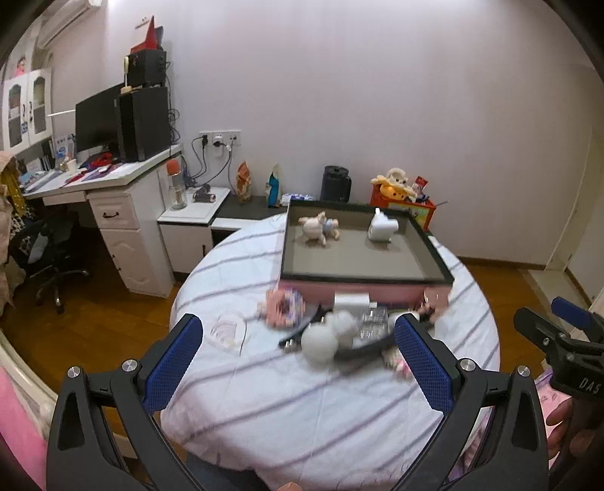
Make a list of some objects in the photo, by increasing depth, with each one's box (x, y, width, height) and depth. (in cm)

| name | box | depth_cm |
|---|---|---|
| white plush toy | [300, 311, 59, 53] | 24.9 |
| white heart-shaped object | [204, 312, 43, 41] | 28.4 |
| pink storage box | [279, 200, 174, 106] | 40.6 |
| black speaker | [115, 86, 56, 76] | 82.8 |
| yellow plush toy | [371, 168, 46, 33] | 101.8 |
| clear plastic bottle | [169, 171, 18, 39] | 106.9 |

